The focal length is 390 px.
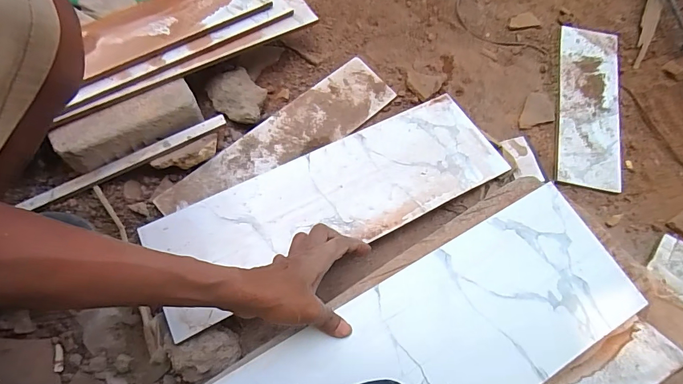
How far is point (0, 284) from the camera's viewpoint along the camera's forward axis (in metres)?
0.278

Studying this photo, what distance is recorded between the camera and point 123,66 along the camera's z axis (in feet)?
1.673

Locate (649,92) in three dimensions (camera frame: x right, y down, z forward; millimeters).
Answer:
(511, -165, 647)

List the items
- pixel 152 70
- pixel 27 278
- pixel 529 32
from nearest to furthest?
pixel 27 278 < pixel 152 70 < pixel 529 32

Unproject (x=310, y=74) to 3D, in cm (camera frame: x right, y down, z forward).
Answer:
(-5.0, -19.3, 64.3)

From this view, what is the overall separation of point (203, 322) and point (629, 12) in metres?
0.846

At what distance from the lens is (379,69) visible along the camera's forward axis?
64.6cm

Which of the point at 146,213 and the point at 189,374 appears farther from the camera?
the point at 146,213

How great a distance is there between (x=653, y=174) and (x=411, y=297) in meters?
0.471

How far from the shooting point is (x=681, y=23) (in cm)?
68.1

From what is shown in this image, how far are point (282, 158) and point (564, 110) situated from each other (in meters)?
0.456

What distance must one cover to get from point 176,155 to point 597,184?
0.617 m

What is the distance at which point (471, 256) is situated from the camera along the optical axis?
435 mm

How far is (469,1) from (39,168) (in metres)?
0.730

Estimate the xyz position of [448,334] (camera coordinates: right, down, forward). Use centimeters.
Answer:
(11.2, 14.9, 40.8)

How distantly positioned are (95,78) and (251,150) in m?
0.214

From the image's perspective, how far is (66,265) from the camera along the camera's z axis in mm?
293

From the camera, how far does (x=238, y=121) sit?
1.900 ft

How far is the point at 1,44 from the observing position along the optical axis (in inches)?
9.66

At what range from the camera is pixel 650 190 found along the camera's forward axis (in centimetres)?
59.5

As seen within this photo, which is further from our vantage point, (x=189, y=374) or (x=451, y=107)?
(x=451, y=107)

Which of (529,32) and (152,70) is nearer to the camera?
(152,70)

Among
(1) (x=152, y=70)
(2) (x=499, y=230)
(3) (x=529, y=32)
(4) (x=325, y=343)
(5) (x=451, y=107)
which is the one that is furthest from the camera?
(3) (x=529, y=32)
